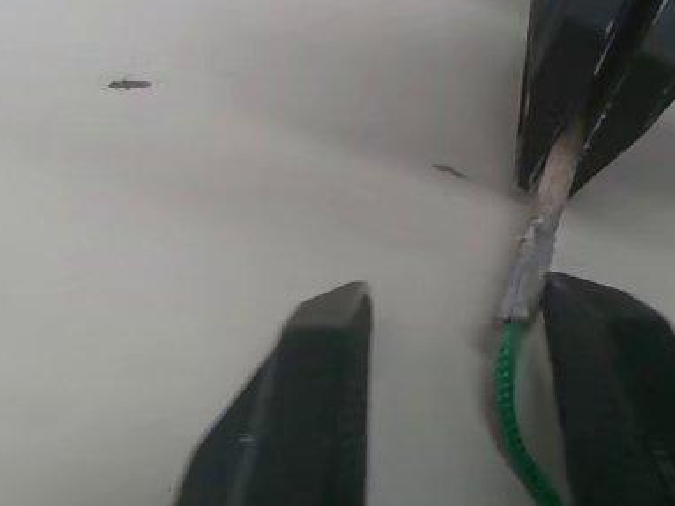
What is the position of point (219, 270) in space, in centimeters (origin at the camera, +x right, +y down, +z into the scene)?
(-1.8, 0.3, 10.9)

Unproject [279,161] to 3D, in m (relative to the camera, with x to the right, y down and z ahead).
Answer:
(-0.010, -0.016, 0.123)

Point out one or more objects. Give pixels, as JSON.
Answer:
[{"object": "lace", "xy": [538, 476]}]

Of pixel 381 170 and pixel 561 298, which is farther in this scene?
pixel 381 170

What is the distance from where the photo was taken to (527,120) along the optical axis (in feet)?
0.348

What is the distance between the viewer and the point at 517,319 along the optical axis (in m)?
0.101

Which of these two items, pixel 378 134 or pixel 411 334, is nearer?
pixel 411 334

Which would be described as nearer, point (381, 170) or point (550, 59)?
point (550, 59)

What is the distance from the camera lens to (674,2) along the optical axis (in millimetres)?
93

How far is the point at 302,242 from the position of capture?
0.112 metres

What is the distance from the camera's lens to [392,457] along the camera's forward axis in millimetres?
92

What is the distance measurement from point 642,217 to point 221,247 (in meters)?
0.071

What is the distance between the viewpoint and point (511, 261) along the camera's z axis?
4.31 inches

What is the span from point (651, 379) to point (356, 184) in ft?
0.210

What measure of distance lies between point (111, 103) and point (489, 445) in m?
0.091

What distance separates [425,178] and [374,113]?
0.019m

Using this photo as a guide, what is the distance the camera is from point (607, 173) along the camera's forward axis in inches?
4.77

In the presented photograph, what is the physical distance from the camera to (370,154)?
124 millimetres
